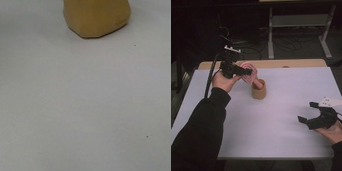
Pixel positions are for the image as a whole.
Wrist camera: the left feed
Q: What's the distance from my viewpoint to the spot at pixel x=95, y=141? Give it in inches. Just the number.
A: 7.3
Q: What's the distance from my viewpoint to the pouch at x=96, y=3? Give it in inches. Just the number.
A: 10.5
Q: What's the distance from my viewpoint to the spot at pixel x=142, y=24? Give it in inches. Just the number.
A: 12.2
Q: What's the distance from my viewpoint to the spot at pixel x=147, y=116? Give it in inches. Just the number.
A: 7.8
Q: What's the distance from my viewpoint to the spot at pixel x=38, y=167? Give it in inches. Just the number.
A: 6.9
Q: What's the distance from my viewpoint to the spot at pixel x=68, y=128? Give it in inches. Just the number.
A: 7.8
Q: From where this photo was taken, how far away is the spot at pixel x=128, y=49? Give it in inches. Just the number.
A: 10.7
